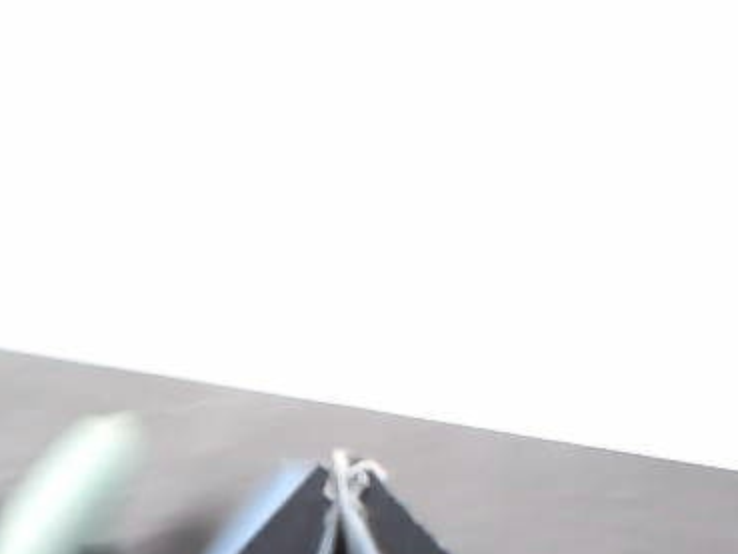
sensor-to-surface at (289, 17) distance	30.3 inches
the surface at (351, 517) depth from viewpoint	4.3 inches
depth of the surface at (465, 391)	34.6 inches
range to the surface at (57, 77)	32.8 inches
